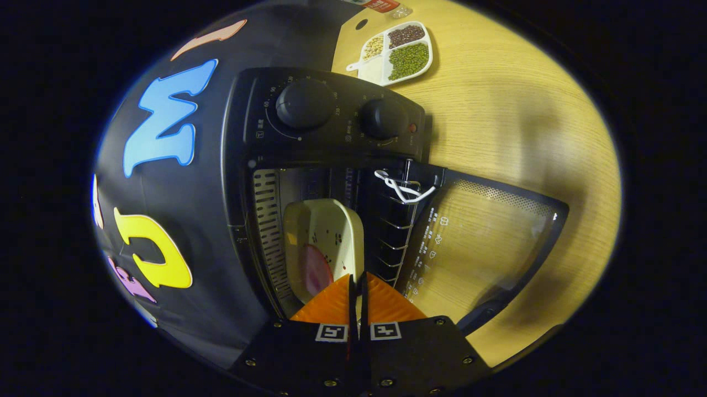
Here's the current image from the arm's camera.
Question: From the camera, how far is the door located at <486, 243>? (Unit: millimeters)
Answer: about 128 mm

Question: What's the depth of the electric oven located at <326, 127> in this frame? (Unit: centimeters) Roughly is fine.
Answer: about 11 cm

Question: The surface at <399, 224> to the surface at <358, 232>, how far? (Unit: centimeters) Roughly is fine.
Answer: about 5 cm

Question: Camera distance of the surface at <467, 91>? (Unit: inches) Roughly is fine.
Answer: about 5 in

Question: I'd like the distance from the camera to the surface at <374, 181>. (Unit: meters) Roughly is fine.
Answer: about 0.18 m

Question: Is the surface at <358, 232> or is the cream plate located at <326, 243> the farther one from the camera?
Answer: the cream plate located at <326, 243>

